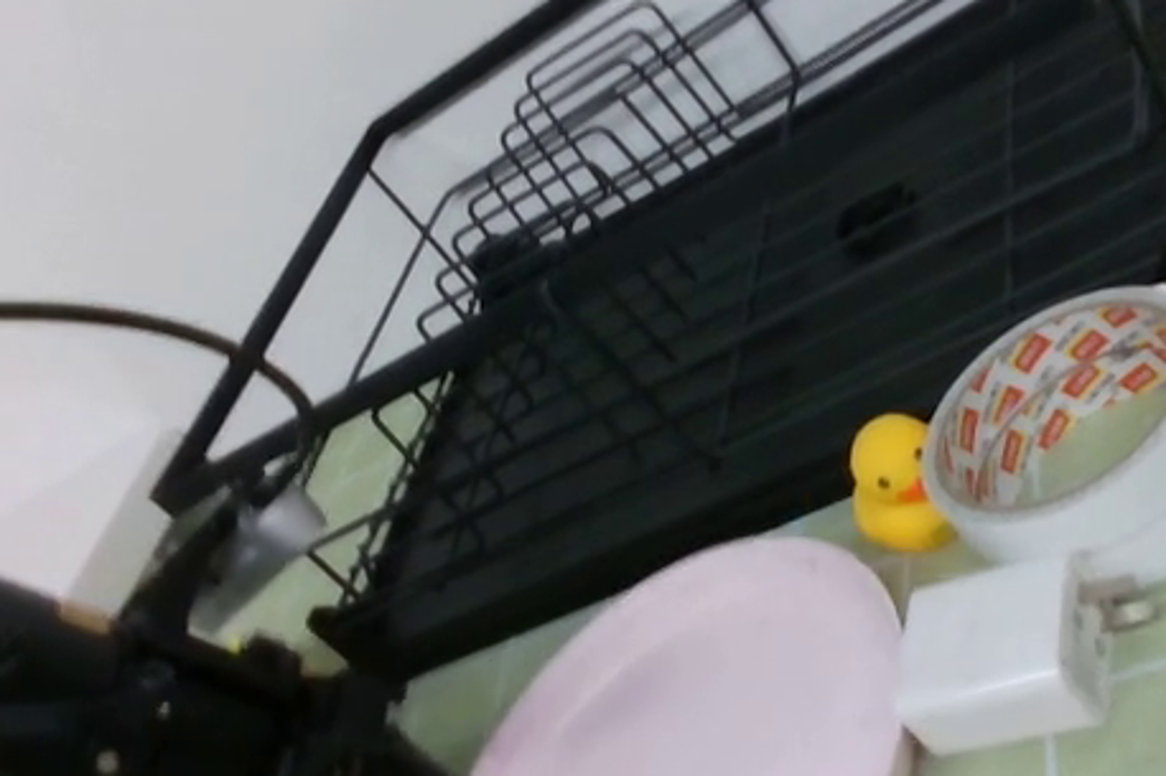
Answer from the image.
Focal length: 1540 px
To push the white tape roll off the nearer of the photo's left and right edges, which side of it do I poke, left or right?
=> left
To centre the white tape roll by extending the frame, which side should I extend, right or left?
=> right
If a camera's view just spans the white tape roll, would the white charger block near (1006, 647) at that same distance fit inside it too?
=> yes
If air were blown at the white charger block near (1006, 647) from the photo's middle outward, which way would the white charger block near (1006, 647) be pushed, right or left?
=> right
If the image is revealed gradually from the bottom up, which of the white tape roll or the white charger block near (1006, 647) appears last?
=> the white tape roll
